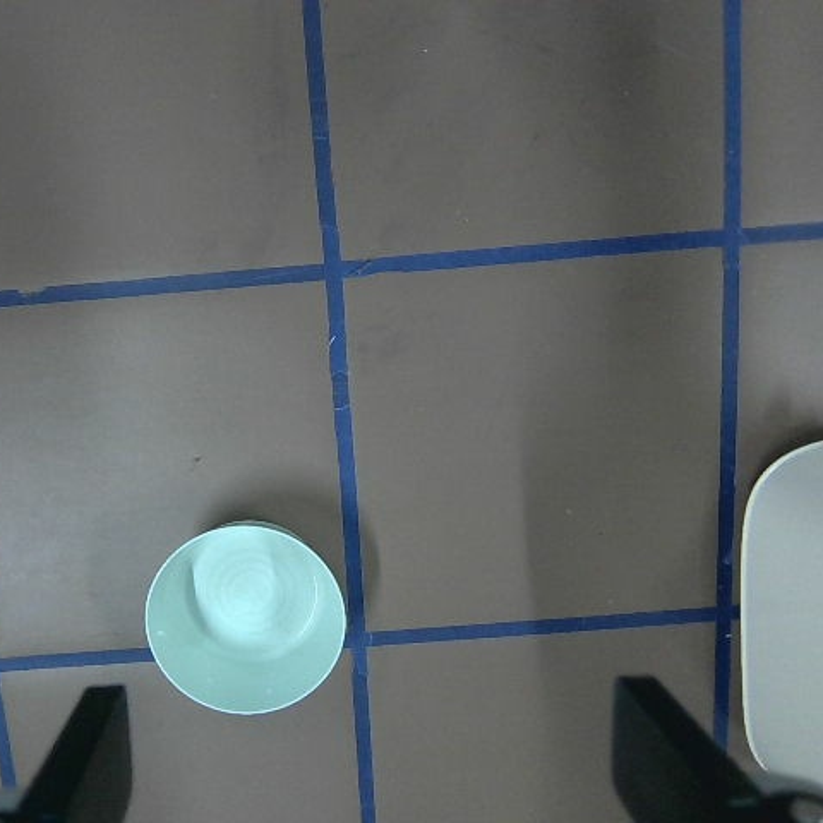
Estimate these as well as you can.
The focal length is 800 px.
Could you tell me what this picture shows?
A pale green bowl and part of a white, round-cornered container sit on a grey surface marked with a blue grid, with dark gripper fingers at the bottom edge.
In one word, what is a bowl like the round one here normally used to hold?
Food
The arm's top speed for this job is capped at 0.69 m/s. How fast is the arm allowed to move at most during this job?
It may move at up to 0.69 m/s.
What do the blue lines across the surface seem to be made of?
They seem to be strips of tape.
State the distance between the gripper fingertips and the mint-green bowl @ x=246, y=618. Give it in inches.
14.3
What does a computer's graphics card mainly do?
It mainly produces the images shown on the screen.
